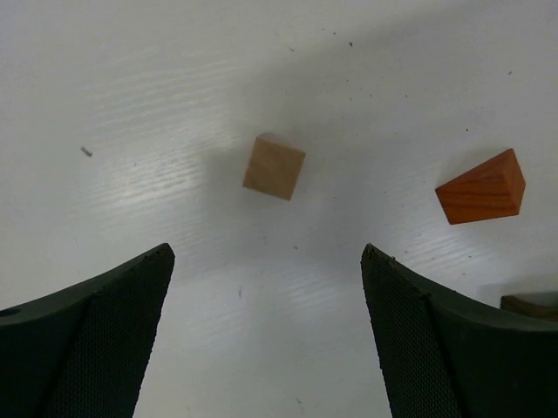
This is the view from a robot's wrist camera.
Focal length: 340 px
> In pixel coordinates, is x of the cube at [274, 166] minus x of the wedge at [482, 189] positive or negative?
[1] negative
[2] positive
[1]
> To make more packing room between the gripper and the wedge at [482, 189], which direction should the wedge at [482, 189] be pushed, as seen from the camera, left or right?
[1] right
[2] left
[1]
